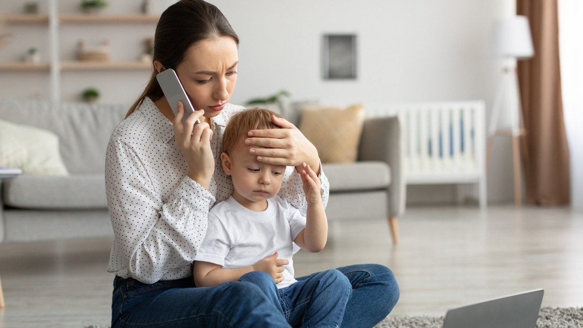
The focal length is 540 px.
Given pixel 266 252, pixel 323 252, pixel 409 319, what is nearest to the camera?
pixel 266 252

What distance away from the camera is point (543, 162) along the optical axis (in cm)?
445

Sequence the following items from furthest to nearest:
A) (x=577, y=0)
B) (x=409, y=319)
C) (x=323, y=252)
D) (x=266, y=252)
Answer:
(x=577, y=0)
(x=323, y=252)
(x=409, y=319)
(x=266, y=252)

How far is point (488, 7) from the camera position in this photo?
191 inches

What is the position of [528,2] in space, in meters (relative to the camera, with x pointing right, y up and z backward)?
(2.01, 1.37, -4.60)

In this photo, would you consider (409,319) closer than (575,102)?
Yes

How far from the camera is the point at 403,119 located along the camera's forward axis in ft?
14.8

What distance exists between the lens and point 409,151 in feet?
14.6

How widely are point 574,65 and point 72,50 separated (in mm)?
4166

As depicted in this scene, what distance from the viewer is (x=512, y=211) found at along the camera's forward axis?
13.7 feet

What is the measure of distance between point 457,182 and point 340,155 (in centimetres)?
214

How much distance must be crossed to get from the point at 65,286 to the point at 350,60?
3346mm

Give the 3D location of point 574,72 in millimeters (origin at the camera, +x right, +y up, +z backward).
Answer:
(2244, 731, -4312)

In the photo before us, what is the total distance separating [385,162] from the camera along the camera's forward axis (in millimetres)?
2869

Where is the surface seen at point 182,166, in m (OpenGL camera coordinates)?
(-0.22, 0.00, -1.10)

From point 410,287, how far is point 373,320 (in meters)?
0.94

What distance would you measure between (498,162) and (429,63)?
110cm

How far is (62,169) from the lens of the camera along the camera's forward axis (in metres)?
2.62

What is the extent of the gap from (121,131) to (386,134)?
200 centimetres

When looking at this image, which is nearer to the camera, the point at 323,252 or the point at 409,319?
the point at 409,319

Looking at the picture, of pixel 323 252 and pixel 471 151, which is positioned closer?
pixel 323 252

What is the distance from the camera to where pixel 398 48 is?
4.83 meters

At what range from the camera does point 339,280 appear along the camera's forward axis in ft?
3.39
